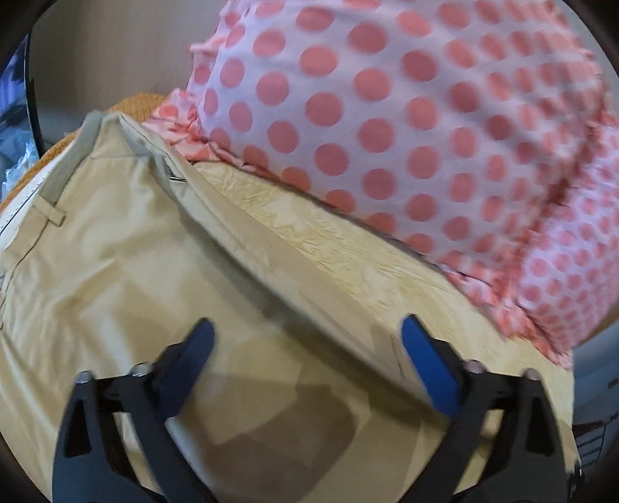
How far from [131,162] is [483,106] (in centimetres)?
31.1

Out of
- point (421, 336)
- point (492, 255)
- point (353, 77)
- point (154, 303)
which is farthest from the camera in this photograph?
point (492, 255)

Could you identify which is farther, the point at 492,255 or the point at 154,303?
the point at 492,255

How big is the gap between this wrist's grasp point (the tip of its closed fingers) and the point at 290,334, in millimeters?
17

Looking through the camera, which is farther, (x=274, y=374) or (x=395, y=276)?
(x=395, y=276)

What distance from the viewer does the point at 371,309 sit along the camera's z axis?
0.167m

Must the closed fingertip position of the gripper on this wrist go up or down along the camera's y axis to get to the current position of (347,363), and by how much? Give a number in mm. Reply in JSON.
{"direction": "down", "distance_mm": 33}

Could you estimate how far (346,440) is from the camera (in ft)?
0.346

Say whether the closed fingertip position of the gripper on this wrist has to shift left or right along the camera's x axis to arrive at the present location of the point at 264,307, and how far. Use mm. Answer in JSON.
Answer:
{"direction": "left", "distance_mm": 26}

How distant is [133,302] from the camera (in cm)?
10.9

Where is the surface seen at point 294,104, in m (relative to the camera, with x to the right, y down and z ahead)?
(-0.011, -0.122, 0.169)

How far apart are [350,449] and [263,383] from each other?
0.217 feet

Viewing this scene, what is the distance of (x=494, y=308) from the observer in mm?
216

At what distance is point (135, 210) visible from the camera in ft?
0.447

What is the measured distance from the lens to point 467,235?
0.682 ft

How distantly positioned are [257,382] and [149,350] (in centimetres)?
6.1

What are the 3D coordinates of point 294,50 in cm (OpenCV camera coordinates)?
(-1.0, -16.3, 14.1)

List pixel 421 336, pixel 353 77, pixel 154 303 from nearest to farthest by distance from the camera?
pixel 421 336 → pixel 154 303 → pixel 353 77

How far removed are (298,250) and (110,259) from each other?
5.16 inches

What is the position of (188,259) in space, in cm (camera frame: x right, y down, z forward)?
(-7.6, 0.4, 13.8)

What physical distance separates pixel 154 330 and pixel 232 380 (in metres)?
0.050

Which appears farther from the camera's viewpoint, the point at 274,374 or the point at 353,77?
the point at 353,77

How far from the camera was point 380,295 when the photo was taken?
178 millimetres

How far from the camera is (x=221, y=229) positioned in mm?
124

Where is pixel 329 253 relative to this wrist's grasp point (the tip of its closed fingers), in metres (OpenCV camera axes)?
(0.017, -0.035, 0.052)

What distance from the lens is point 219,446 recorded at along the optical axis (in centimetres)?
8.5

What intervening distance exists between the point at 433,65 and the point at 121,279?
0.893ft
